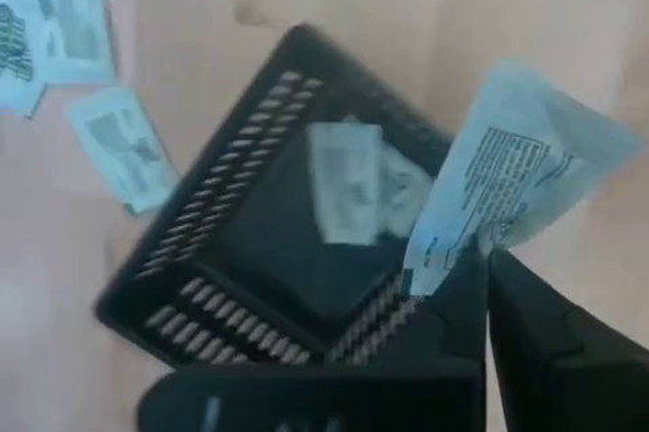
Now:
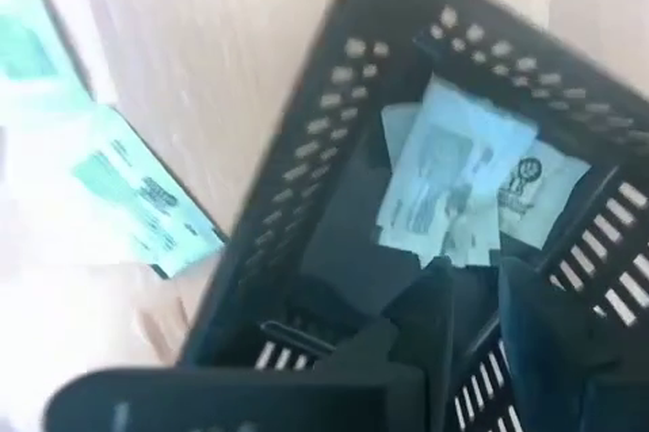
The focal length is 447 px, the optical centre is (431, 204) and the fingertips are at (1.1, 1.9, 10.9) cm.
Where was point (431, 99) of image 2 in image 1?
[345, 123]
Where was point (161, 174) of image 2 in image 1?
[151, 137]
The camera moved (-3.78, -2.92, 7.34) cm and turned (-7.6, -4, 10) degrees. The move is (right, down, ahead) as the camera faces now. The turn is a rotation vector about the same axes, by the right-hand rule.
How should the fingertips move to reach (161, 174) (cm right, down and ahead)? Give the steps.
In image 1: (151, 137)
Lens distortion: small
Corrected for the turn = (151, 137) rotated by (7.6, 4, -10) degrees = (175, 126)
Shift in y = 126 - 174 = -48 px
Pixels from centre = 126 - 204 = -78 px
Depth = (focal length * move down - pixels from centre * move ahead) / shift = (447 * (-2.92) - (-78) * 7.34) / (-48) = (-1305.24 - (-572.52)) / (-48) = -732.72 / (-48) = 15.3 cm
Right of the camera = (x - centre x) * depth / focal length = (161 - 431) * 15.3 / 447 = -9.2 cm
Down from the camera = (y - centre y) * depth / focal length = (174 - 204) * 15.3 / 447 = -1.0 cm
From the fingertips = (right, down, depth) - fingertips = (-9.2, -1.0, 15.3) - (1.1, 1.9, 10.9) = (-10.3, -2.9, 4.4) cm
Between the fingers? no
